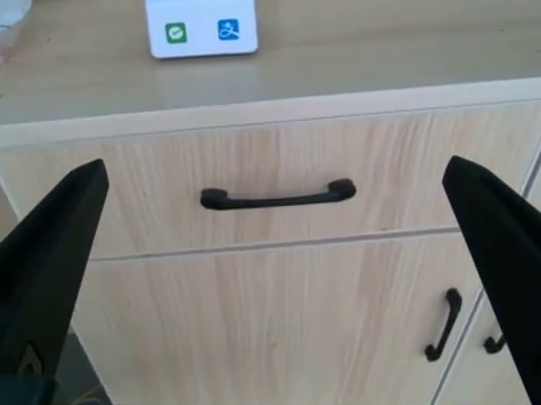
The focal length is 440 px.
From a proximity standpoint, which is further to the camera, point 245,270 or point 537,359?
point 245,270

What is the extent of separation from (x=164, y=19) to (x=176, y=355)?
378mm

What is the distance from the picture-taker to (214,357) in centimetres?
53.6

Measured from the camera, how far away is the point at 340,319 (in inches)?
20.37

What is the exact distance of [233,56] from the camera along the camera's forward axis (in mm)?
394

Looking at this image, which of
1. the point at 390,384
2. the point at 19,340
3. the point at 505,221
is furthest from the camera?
the point at 390,384

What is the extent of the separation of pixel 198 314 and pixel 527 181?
36.6 cm

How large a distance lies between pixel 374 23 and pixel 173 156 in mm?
262

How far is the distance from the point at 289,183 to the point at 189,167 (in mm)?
90

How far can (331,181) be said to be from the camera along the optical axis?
0.39 metres

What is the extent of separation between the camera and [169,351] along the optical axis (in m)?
0.52

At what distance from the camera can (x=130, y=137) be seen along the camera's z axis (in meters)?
0.33

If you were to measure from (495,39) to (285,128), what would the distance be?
0.24 m

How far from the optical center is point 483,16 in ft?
1.52

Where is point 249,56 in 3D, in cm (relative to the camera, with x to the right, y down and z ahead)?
(-2.0, -13.5, 39.3)

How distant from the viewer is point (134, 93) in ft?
1.12

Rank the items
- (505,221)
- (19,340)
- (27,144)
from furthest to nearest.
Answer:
(27,144) → (505,221) → (19,340)

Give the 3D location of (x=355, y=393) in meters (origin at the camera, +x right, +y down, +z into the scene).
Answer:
(0.120, 0.271, 0.630)

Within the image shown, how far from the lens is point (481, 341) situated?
1.885 ft

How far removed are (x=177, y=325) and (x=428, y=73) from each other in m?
0.36

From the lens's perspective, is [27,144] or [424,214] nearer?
[27,144]

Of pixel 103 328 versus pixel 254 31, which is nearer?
pixel 254 31

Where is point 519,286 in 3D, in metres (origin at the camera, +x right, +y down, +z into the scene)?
(0.051, 0.017, 0.092)
